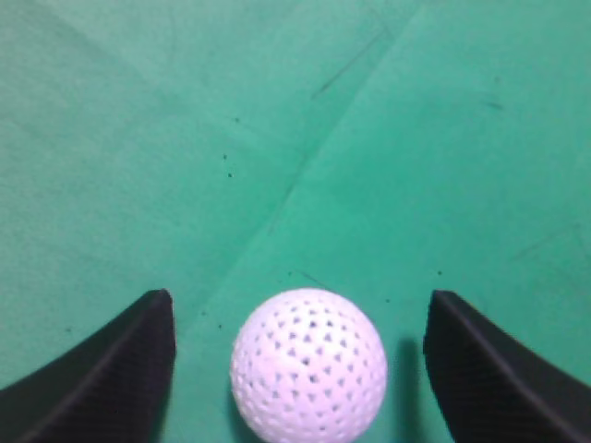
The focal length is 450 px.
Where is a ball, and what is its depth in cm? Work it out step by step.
Position in the image: (308, 368)
Opposite edges: (231, 365), (386, 365)
Size in the image = 386 - 231 = 155 px
True size ≈ 3.8 cm
Depth = focal length × true size / size in the image = 450 × 3.8 / 155 = 11.0 cm
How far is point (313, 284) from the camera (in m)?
0.140
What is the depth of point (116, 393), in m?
0.085
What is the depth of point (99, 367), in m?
0.080
